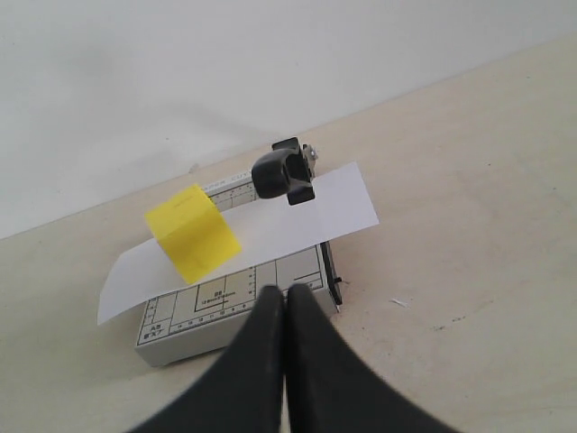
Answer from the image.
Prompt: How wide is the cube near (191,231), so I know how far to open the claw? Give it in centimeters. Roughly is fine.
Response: I'd say 6cm.

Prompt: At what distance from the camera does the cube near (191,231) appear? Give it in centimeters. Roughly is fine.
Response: It's 40cm away.

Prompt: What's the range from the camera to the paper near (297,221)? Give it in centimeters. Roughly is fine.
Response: That's 44cm.

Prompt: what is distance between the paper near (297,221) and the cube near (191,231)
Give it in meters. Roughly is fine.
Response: approx 0.10m

